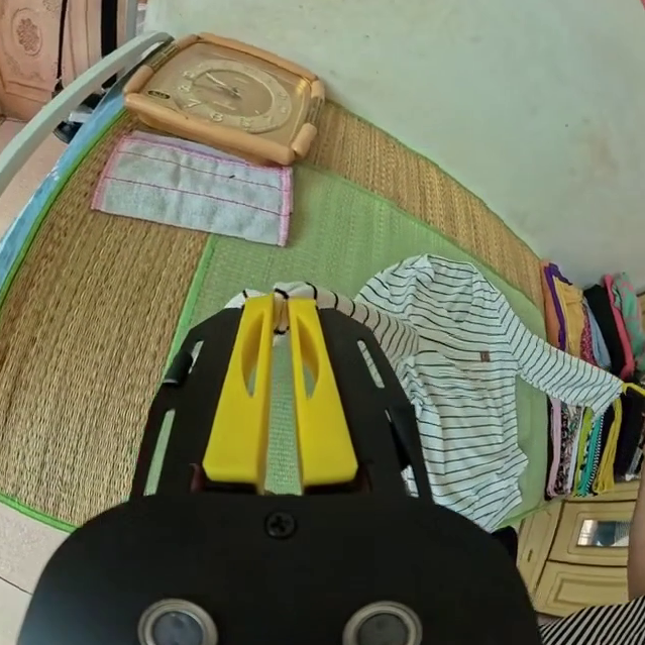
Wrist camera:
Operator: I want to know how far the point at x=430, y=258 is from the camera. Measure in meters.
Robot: 0.75 m
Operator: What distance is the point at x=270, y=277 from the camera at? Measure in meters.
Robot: 0.52 m
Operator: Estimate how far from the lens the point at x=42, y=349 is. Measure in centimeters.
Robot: 31 cm
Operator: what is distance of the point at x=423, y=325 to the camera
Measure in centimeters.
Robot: 68 cm
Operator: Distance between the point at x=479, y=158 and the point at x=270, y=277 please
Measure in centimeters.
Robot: 91 cm
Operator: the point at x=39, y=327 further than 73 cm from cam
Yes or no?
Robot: no
